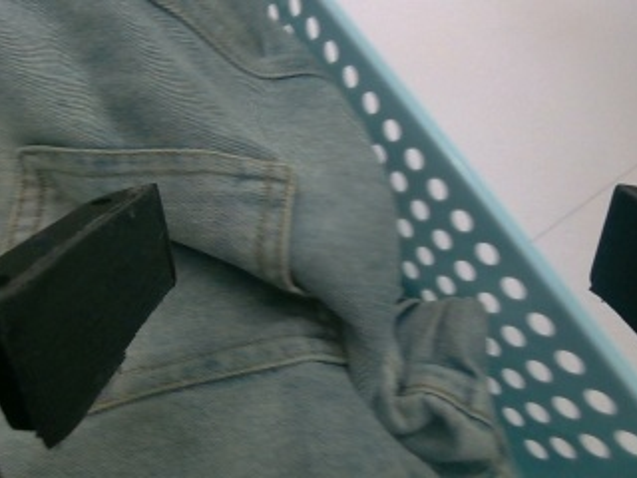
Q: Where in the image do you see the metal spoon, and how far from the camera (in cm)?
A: no metal spoon in view
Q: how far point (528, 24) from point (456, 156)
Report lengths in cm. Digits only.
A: 26.5
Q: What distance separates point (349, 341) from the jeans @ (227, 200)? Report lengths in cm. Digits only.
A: 6.1
